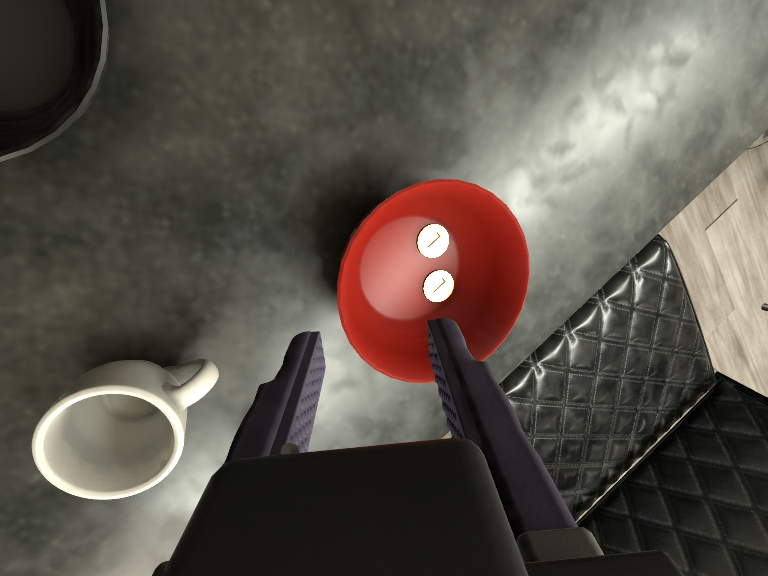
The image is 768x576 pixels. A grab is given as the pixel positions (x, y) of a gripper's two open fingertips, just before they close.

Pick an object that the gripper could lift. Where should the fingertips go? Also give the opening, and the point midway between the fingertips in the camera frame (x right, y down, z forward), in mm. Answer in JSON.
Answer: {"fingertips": [[33, 406], [206, 428]], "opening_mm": 82, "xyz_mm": [-139, 70, 225]}

